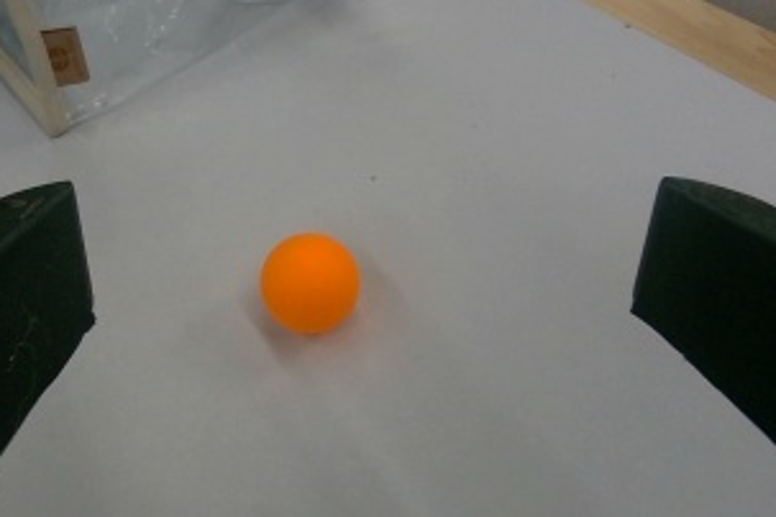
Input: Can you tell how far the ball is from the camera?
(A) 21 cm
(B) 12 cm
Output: A
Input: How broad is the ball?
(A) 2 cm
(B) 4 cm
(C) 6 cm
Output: B
